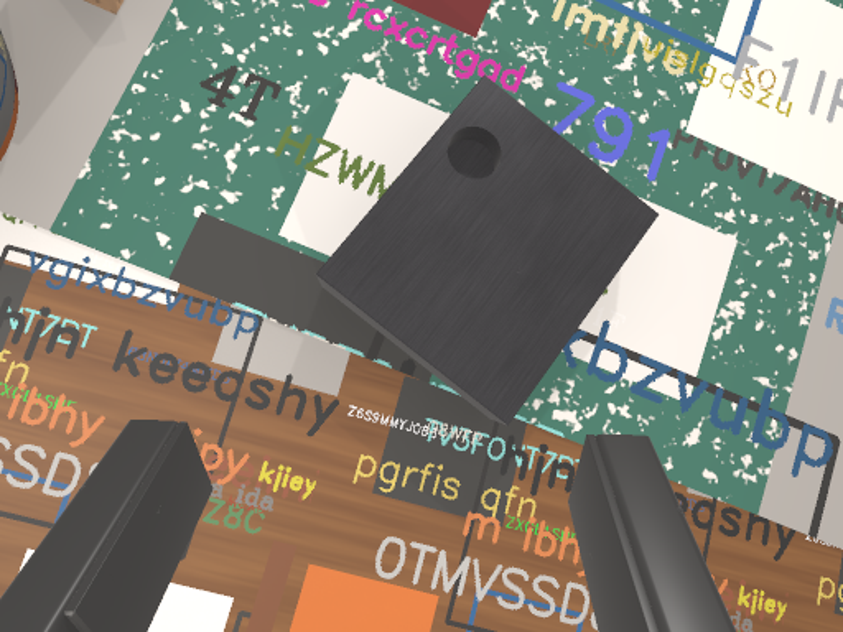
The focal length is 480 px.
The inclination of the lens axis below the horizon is 81°.
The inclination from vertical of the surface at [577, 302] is 90°.
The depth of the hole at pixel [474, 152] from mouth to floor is 1 centimeter.
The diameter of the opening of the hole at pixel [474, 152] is 2 centimeters.
